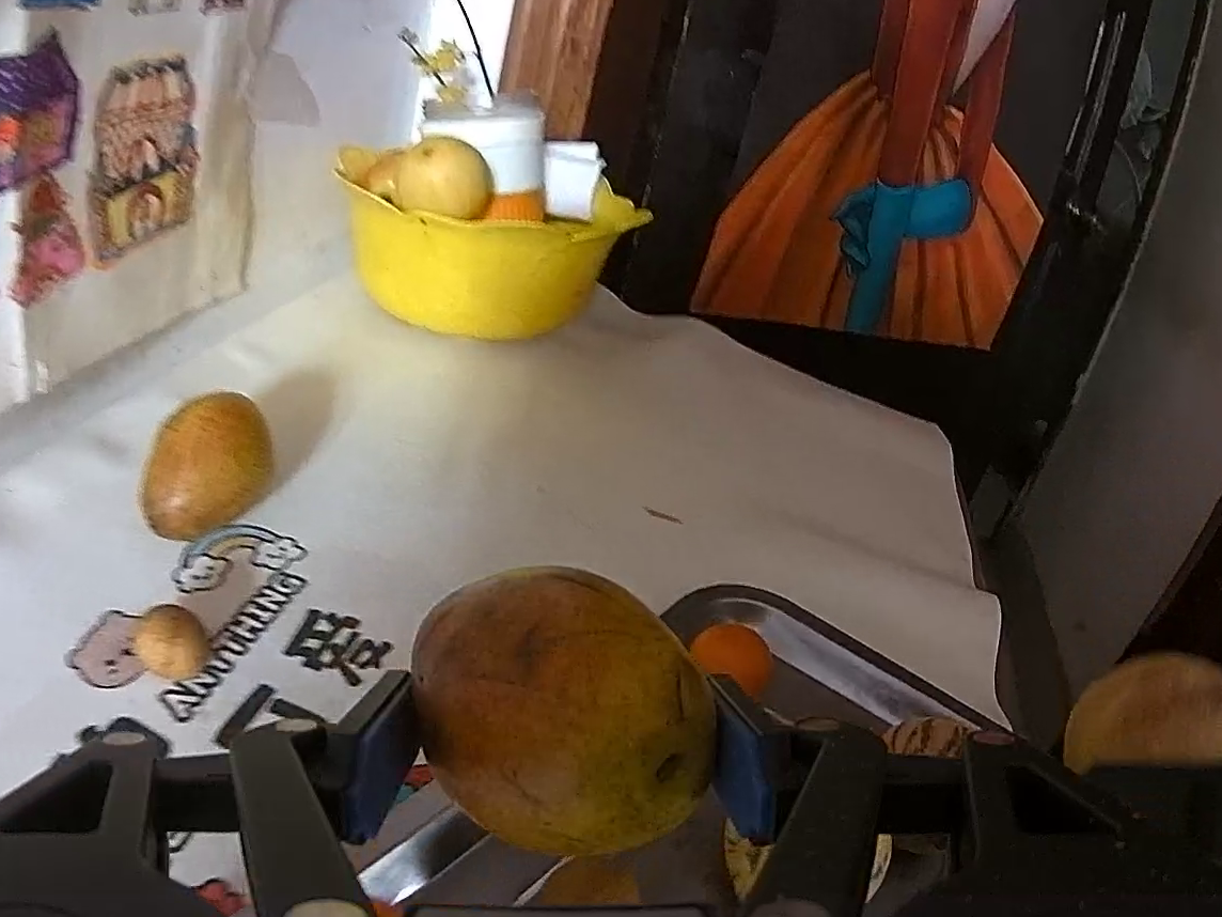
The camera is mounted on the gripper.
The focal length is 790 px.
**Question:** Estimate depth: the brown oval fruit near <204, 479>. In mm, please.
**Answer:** approximately 298 millimeters

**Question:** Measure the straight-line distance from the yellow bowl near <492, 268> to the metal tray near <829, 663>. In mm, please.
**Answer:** approximately 298 millimeters

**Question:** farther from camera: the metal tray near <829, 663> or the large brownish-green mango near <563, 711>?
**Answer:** the metal tray

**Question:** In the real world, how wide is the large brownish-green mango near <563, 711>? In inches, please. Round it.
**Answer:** approximately 2 inches

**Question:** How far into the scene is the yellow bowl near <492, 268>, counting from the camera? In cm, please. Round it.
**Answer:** approximately 47 centimeters

